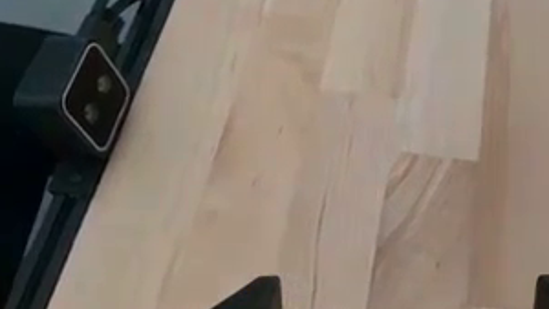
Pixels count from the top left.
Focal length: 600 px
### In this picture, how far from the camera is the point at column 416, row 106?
32.7 cm

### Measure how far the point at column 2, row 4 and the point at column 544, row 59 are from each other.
161.0 cm

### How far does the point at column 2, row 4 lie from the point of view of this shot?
166.7 cm

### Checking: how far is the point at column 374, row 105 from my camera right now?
33.1 cm

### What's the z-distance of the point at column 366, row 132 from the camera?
32.2 cm

